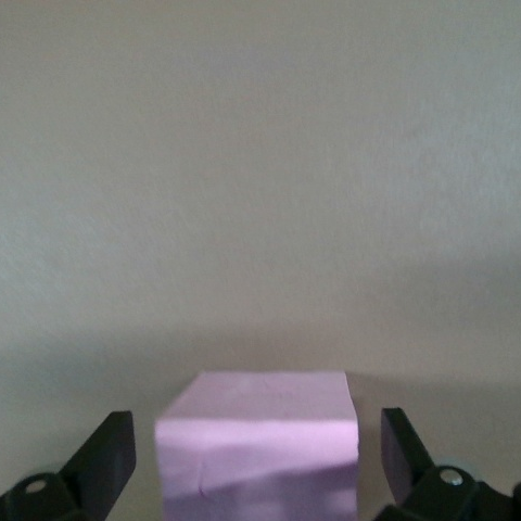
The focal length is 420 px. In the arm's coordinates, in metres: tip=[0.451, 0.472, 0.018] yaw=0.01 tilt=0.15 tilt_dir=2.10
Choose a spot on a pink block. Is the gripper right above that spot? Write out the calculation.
Pink block: pixel (256, 445)
Going straight down, the gripper lands at: (259, 415)
Gap right in the image ≈ 0.005 m
Gap up in the image ≈ 0.004 m
Image right, in the arm's axes = (cos(yaw), sin(yaw)) = (cos(0.01), sin(0.01)) = (1.000, 0.010)
Image up, in the arm's axes = (-sin(yaw), cos(yaw)) = (-0.010, 1.000)
Move = gap right · image right + gap up · image up = 0.005 · (1.000, 0.010) + 0.004 · (-0.010, 1.000) = (0.005, 0.004) m
Goal = tip + move = (0.451, 0.472) + (0.005, 0.004) = (0.456, 0.476) m
Length of the move = √(0.005² + 0.004²) = 0.006 m
Lined up (within 0.02 m)? 0.006 < 0.02, so yes
